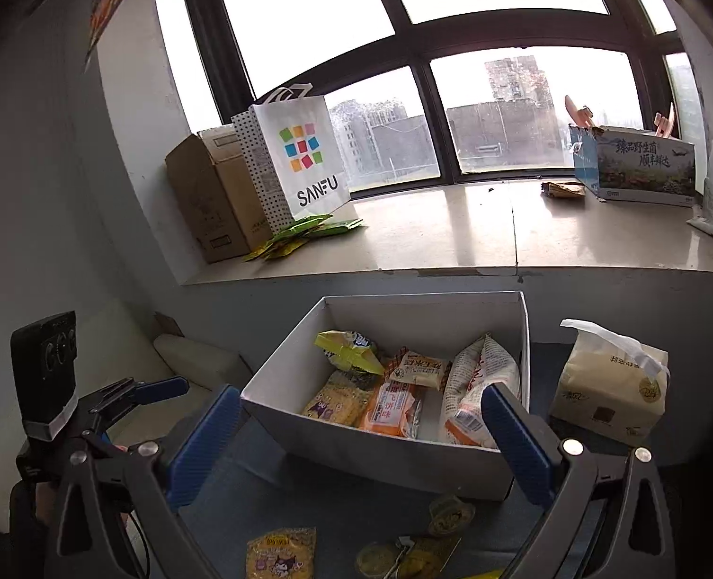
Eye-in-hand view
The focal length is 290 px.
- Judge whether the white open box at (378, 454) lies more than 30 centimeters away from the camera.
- no
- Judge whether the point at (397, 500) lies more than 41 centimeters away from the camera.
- no
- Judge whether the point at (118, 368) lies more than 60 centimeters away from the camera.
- yes
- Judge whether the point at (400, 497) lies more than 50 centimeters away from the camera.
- no
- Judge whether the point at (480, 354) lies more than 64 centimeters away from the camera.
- no
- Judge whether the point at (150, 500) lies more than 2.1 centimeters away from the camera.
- yes
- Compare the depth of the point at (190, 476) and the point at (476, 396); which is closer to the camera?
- the point at (190, 476)
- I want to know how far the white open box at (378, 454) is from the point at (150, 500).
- 22.2 centimeters
